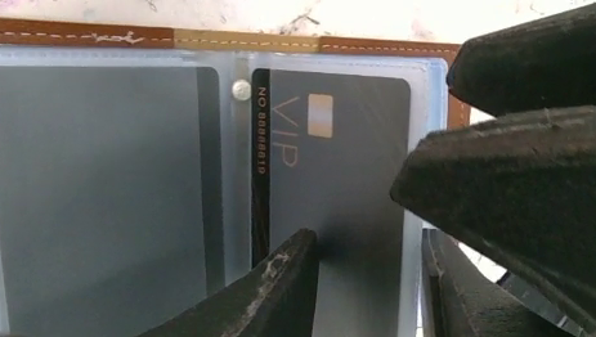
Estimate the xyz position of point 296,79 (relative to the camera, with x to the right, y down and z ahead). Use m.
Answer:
(0.000, -0.023, 0.148)

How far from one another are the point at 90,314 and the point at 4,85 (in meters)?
0.056

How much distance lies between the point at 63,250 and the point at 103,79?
0.132ft

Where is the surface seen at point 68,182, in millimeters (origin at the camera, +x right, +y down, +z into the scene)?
(-50, 3, 136)

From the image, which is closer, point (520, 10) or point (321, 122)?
point (321, 122)

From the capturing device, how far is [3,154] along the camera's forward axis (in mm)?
128

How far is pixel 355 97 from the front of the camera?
5.22 inches

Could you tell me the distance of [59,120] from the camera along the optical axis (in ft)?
0.434

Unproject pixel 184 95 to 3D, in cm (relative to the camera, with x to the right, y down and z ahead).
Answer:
(-2.8, -1.8, 14.8)

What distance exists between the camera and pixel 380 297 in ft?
0.433

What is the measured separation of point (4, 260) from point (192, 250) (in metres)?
0.043

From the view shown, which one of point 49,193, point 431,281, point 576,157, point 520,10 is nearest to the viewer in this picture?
point 576,157

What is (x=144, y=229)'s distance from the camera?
0.487 ft

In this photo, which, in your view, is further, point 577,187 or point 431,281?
point 431,281

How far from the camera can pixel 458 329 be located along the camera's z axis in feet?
0.261

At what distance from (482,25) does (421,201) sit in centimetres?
16.2

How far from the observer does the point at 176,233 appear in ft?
0.503

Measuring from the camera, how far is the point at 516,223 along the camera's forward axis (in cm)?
8.6

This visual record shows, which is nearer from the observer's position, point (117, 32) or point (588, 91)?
point (588, 91)

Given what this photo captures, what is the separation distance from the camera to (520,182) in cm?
8.1

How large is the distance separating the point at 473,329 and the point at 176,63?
0.100 metres

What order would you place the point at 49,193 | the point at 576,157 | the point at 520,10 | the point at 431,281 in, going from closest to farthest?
the point at 576,157
the point at 431,281
the point at 49,193
the point at 520,10

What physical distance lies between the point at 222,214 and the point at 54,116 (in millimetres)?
49
